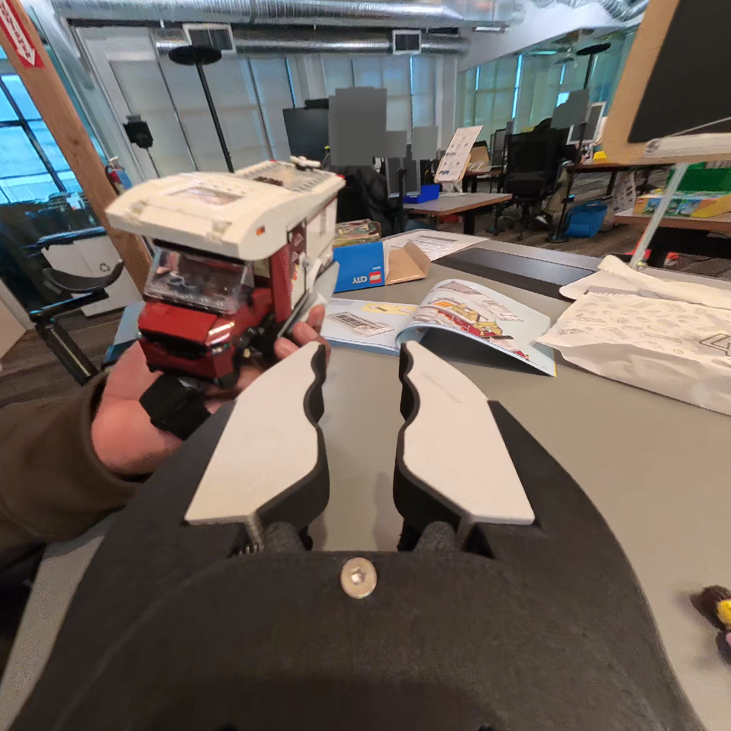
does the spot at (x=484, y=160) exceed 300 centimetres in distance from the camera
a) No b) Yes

b

